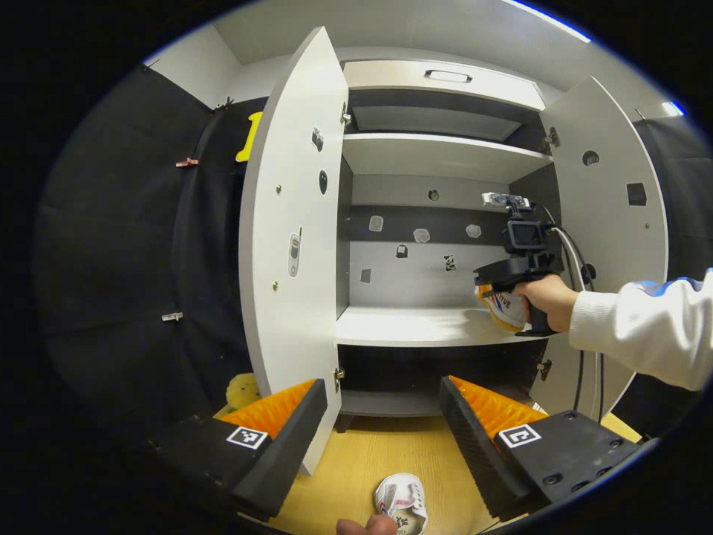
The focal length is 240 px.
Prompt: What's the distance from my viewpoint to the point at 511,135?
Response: about 19.7 inches

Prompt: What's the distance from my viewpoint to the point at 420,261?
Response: about 26.4 inches

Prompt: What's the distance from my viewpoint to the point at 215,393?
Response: about 32.6 inches

